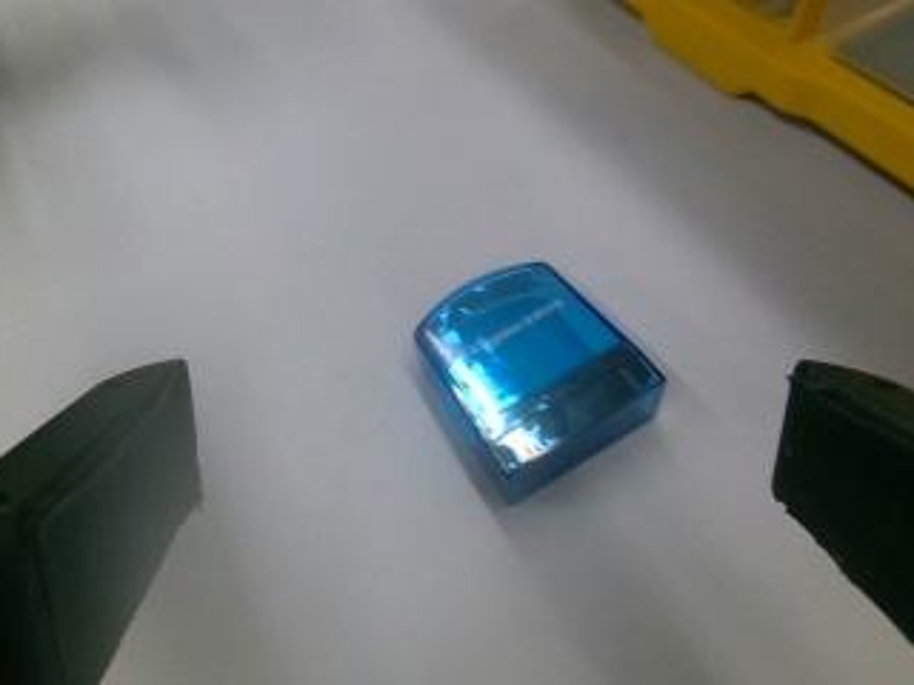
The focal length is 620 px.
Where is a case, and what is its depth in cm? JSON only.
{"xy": [538, 381], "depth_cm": 16.5}
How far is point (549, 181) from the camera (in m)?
0.231
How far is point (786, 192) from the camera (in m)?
0.212
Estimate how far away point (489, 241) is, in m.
0.219
